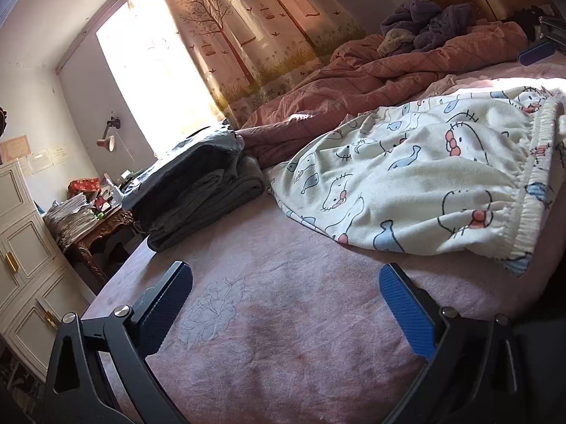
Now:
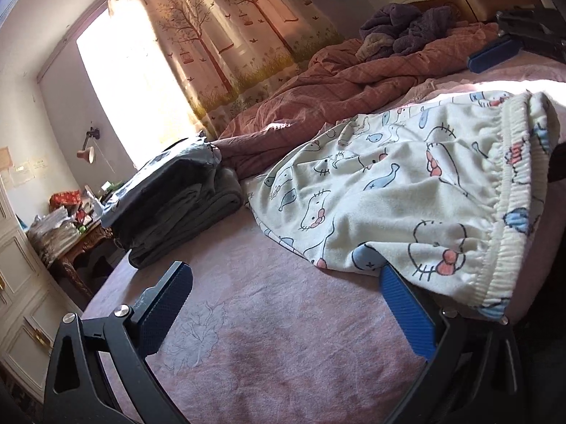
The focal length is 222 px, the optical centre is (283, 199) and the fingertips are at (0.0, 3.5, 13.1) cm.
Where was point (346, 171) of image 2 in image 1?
[367, 155]
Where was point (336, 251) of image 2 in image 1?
[358, 226]
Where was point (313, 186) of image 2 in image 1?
[335, 170]
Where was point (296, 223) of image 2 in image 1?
[318, 204]
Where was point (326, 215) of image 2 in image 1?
[348, 196]
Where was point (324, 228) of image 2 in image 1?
[345, 207]
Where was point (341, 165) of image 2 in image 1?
[363, 150]
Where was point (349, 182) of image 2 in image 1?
[371, 165]
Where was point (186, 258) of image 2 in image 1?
[207, 240]
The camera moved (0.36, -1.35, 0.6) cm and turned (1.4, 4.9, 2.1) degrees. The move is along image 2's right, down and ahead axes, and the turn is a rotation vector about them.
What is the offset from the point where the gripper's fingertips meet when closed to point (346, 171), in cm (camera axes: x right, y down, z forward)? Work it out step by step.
Match in image 1: (367, 155)
Lens distortion: too large to triangulate
Depth by eye ~ 21.1 cm
Right of the camera = (x - centre x) * depth / focal length = (346 - 283) * 21.1 / 222 = 6.0 cm
Down from the camera = (y - centre y) * depth / focal length = (171 - 199) * 21.1 / 222 = -2.7 cm
Offset = (right, down, depth) - fingertips = (6.0, -2.7, 21.1) - (0.0, 3.5, 13.1) = (6.0, -6.2, 8.0) cm
Between the fingers? no
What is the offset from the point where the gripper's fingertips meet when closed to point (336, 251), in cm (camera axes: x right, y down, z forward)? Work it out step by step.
Match in image 1: (358, 226)
Lens distortion: small
Without the rotation = (358, 226) rotated by (-1.4, -4.9, -2.1) degrees = (339, 228)
Shift in y = 228 - 251 = -23 px
Pixels from centre = 228 - 199 = 29 px
Depth = (focal length * move down - pixels from centre * move ahead) / shift = (222 * (-1.35) - 29 * 0.6) / (-23) = (-299.7 - 17.4) / (-23) = -317.1 / (-23) = 13.8 cm
Right of the camera = (x - centre x) * depth / focal length = (336 - 283) * 13.8 / 222 = 3.3 cm
Down from the camera = (y - centre y) * depth / focal length = (251 - 199) * 13.8 / 222 = 3.2 cm
Offset = (right, down, depth) - fingertips = (3.3, 3.2, 13.8) - (0.0, 3.5, 13.1) = (3.3, -0.3, 0.7) cm
Between the fingers? maybe
